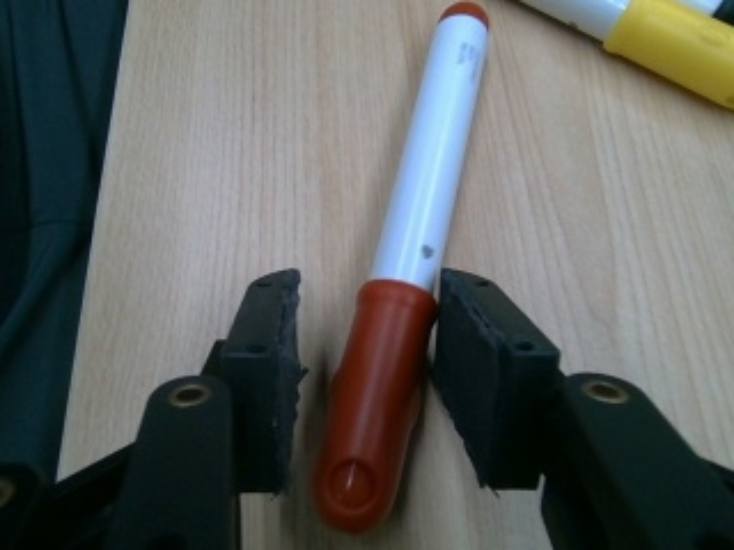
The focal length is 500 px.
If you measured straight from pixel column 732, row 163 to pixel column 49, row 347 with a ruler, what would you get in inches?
9.0
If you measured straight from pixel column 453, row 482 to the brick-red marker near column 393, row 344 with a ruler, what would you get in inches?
1.5
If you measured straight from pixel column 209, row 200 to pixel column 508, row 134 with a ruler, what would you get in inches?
3.2
